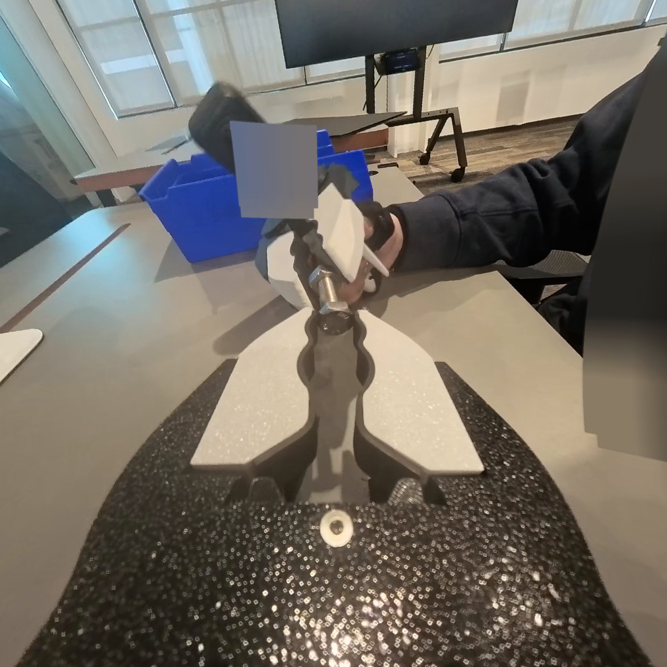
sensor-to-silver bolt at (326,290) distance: 137 mm
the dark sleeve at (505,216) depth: 297 mm
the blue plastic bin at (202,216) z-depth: 367 mm
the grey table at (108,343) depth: 300 mm
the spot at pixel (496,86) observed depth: 3108 mm
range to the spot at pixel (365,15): 1916 mm
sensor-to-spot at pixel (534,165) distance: 310 mm
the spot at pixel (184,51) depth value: 2936 mm
